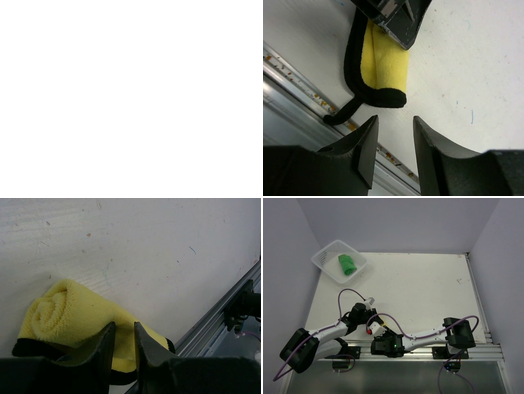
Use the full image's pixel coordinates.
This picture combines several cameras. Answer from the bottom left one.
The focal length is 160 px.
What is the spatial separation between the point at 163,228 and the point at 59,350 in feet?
0.594

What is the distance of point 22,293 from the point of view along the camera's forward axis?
114 mm

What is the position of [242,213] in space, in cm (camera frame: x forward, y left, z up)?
(38.2, -26.6, 20.3)

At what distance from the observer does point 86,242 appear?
0.460 ft

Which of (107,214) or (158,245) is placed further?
(158,245)

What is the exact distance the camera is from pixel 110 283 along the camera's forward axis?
0.162m

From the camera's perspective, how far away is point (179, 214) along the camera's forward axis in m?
0.222

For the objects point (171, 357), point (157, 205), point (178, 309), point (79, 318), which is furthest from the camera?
point (178, 309)

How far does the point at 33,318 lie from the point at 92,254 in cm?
7.2

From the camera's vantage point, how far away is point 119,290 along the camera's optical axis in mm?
170

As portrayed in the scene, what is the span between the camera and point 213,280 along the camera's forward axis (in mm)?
325

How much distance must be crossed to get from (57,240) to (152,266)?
11.3 cm

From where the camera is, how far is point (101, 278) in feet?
0.507

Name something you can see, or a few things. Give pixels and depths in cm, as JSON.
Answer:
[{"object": "yellow towel", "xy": [77, 321], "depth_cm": 11.3}]

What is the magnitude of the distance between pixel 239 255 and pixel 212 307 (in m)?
0.186

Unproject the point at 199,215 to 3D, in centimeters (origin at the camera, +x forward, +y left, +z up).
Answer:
(25.5, -10.7, 13.3)

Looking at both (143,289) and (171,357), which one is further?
(143,289)

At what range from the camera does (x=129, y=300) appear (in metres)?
0.182
